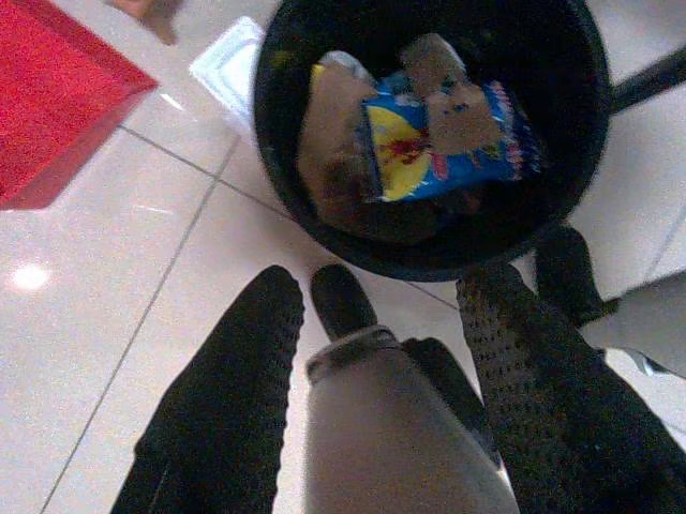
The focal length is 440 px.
the spot at pixel 145,20–the spot at pixel 303,28 distance (millimetres)	256
the spot at pixel 571,87 z-depth (millimetres)	349
the spot at pixel 33,440 depth from viewpoint (millimetres)	547
more distant of the spot at pixel 573,164 / the spot at pixel 145,20	spot at pixel 145,20
the spot at pixel 303,28 depth estimate (millimetres)	355
the spot at pixel 165,84 distance to camera (millimetres)	511
